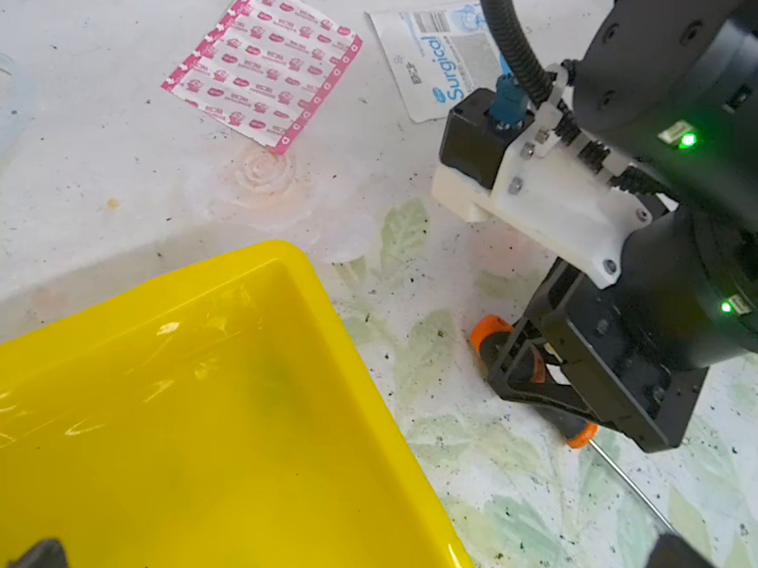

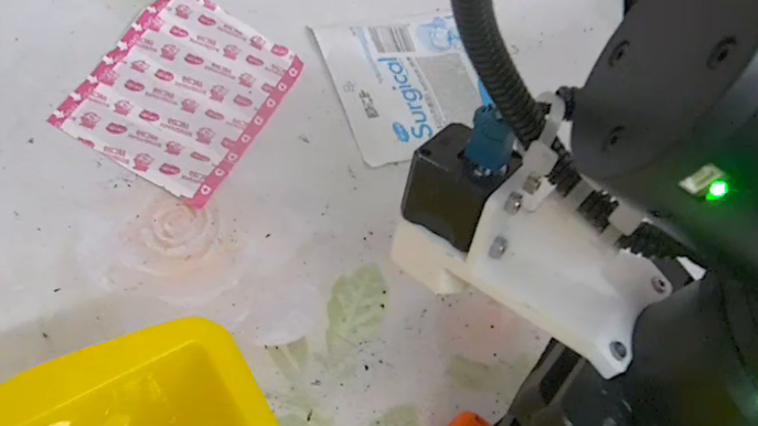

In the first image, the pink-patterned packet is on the left.
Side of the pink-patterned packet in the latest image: left.
